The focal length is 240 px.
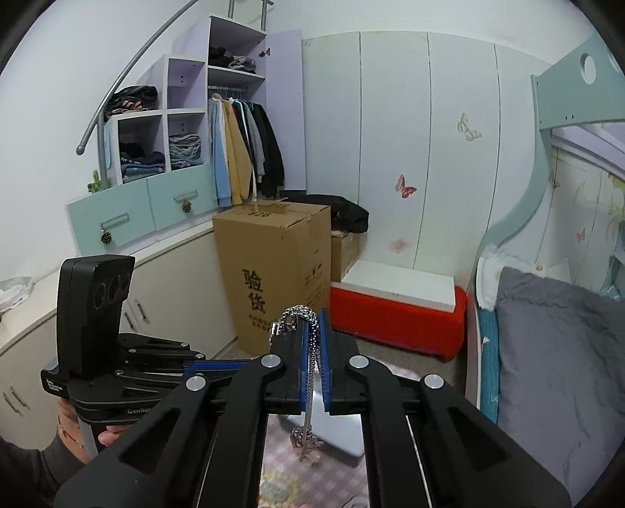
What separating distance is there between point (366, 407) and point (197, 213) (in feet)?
3.862

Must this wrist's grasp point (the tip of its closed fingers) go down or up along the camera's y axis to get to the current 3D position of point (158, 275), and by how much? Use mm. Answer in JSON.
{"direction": "down", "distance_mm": 49}

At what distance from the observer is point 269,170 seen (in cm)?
133.0

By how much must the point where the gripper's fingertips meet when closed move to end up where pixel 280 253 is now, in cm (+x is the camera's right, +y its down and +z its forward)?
(-11.6, -3.9, 75.8)

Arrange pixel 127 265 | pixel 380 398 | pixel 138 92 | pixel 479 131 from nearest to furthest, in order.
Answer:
1. pixel 380 398
2. pixel 127 265
3. pixel 138 92
4. pixel 479 131

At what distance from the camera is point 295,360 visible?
8.1 cm

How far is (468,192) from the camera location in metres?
1.067

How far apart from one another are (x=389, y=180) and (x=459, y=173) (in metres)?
0.408

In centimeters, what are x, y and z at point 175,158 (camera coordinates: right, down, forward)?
(-63.2, -44.5, 92.9)

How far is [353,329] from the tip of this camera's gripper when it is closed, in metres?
1.270

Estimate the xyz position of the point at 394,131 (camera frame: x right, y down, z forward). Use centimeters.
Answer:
(44.7, -66.5, 113.5)

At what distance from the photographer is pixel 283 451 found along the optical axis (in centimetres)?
27.2

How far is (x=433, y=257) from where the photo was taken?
131.0 centimetres

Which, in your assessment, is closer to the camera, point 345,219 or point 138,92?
point 138,92

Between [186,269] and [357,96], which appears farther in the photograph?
[357,96]

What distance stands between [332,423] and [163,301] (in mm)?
908

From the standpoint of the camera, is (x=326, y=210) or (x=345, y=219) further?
(x=345, y=219)

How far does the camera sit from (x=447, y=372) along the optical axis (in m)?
1.053

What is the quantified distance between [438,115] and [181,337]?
1.701m

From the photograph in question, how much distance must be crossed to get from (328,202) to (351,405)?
1244 millimetres

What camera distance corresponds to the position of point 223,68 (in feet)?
3.062

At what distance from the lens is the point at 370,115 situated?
1158mm

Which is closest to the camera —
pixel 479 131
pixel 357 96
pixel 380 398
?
pixel 380 398

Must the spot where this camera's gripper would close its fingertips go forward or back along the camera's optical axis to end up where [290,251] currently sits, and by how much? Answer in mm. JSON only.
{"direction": "forward", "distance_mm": 737}

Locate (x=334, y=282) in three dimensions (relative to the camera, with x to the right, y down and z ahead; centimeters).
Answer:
(12.5, 15.1, 131.0)

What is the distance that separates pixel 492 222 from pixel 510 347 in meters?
0.722

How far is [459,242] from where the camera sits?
119.4cm
